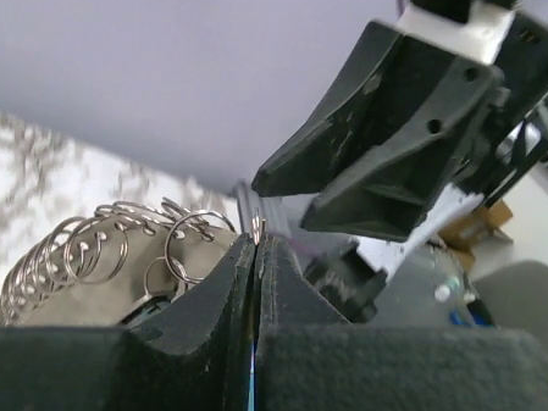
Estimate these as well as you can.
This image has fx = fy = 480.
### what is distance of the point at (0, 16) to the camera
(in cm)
58.6 cm

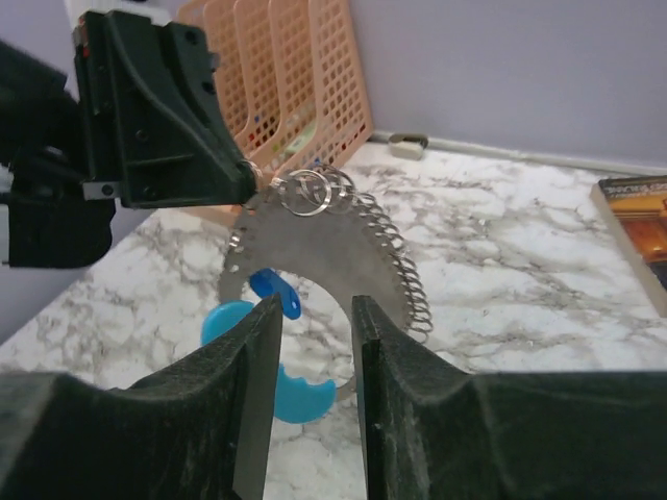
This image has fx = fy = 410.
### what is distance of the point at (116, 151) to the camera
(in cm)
22.4 cm

